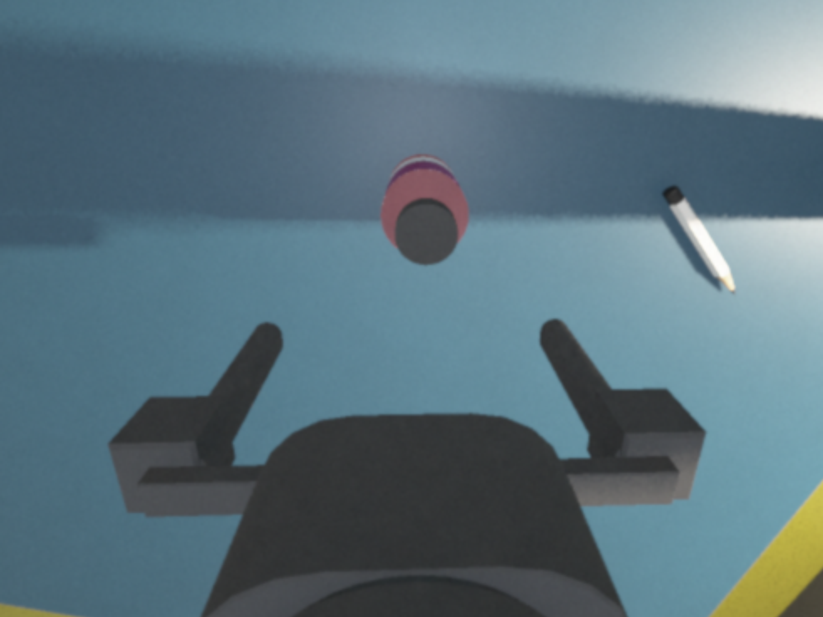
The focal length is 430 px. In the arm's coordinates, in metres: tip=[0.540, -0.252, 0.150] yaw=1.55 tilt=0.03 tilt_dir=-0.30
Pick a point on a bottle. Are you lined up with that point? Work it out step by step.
Bottle: pixel (424, 217)
Spot straight below the gripper: (413, 232)
Gap right in the image ≈ 0.006 m
Gap up in the image ≈ 0.041 m
Image right, in the arm's axes = (cos(yaw), sin(yaw)) = (cos(1.55), sin(1.55)) = (0.021, 1.000)
Image up, in the arm's axes = (-sin(yaw), cos(yaw)) = (-1.000, 0.021)
Move = gap right × image right + gap up × image up = 0.006 × (0.021, 1.000) + 0.041 × (-1.000, 0.021) = (-0.041, 0.007) m
Target = tip + move = (0.540, -0.252) + (-0.041, 0.007) = (0.499, -0.245) m
Length of the move = √((-0.041)² + 0.007²) = 0.042 m
Lined up (within 0.02 m)? 0.042 ≥ 0.02, so no
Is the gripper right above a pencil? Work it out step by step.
Pencil: pixel (698, 235)
Spot straight below the gripper: (413, 232)
Gap right in the image ≈ 0.203 m
Gap up in the image ≈ 0.000 m
Image right, in the arm's axes = (cos(yaw), sin(yaw)) = (cos(1.55), sin(1.55)) = (0.021, 1.000)
Image up, in the arm's axes = (-sin(yaw), cos(yaw)) = (-1.000, 0.021)
Move = gap right × image right + gap up × image up = 0.203 × (0.021, 1.000) + 0.000 × (-1.000, 0.021) = (0.004, 0.203) m
Target = tip + move = (0.540, -0.252) + (0.004, 0.203) = (0.544, -0.049) m
Length of the move = √(0.004² + 0.203²) = 0.203 m
Lined up (within 0.02 m)? 0.203 ≥ 0.02, so no
